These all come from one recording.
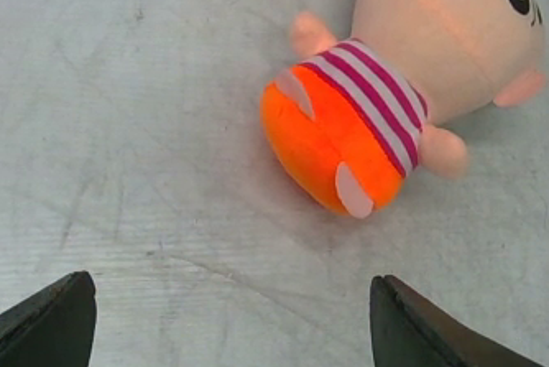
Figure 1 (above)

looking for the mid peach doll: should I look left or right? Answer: right
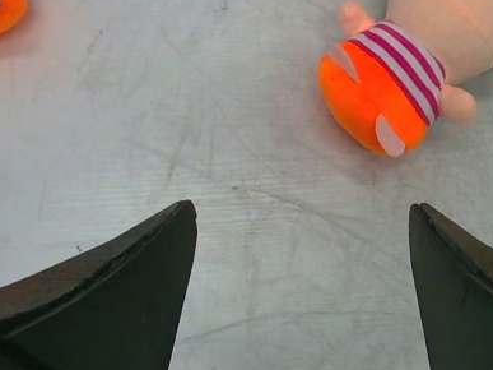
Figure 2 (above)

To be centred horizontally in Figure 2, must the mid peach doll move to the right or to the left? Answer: left
